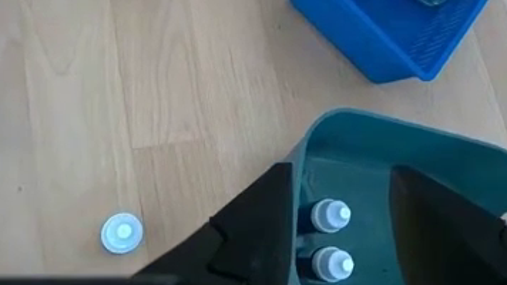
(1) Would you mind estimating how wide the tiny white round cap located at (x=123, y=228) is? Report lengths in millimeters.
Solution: 17
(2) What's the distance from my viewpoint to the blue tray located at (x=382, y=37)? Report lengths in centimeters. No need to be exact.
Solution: 27
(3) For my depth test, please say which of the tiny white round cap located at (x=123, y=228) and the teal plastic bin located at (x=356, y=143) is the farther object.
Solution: teal plastic bin
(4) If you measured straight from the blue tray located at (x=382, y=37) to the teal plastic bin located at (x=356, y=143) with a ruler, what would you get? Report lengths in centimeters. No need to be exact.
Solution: 6
